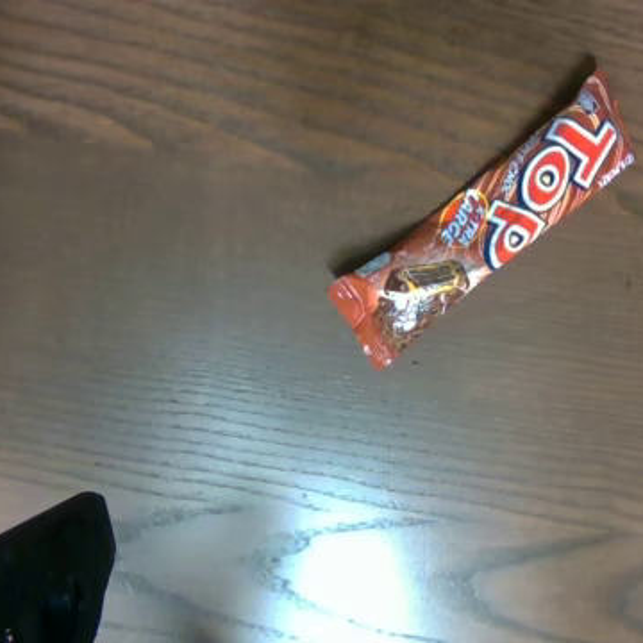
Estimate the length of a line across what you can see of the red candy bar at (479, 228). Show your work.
Actual size ≈ 16.8 cm
Edges: (354, 329), (619, 117)
Apparent size = √((619 - 354)² + (329 - 117)²) = 339 px
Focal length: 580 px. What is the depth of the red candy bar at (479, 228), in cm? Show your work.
Depth = focal length · actual size / apparent size = 580 · 16.8 / 339 = 28.7 cm
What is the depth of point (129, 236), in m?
0.289
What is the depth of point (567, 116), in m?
0.279
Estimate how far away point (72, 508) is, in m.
0.086
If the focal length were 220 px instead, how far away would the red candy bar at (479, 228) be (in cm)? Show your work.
Depth = focal length · actual size / apparent size = 220 · 16.8 / 339 = 10.9 cm
